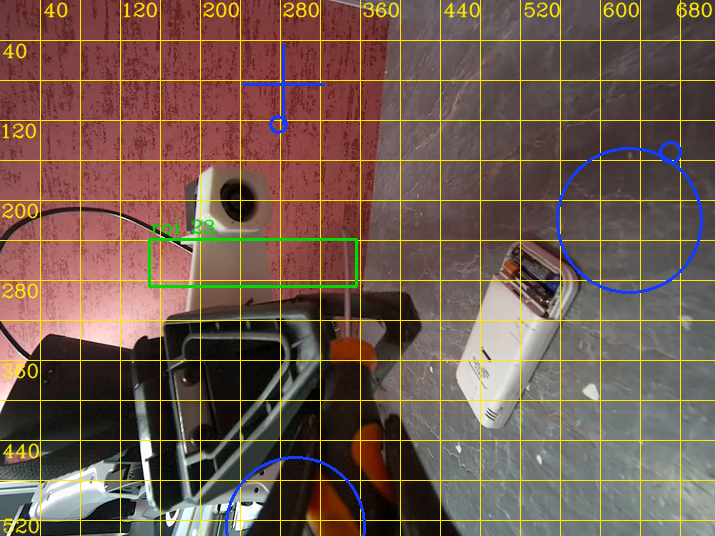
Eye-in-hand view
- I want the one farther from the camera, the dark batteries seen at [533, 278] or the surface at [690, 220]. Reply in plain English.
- The dark batteries seen at [533, 278] lies farther out.
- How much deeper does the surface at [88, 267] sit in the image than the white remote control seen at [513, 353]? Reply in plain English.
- Around 38.9 centimeters, I think.
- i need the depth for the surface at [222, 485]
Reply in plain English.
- It's roughly 10.3 centimeters from the lens.
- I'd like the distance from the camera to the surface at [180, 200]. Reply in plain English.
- Its depth is about 61.5 centimeters.
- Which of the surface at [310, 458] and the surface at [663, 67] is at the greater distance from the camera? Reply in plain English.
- The surface at [663, 67] lies farther out.
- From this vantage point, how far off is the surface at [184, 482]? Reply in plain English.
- Depth: 11.0 centimeters.
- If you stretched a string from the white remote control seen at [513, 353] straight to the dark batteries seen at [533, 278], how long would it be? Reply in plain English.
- That's roughly 5.0 centimeters.
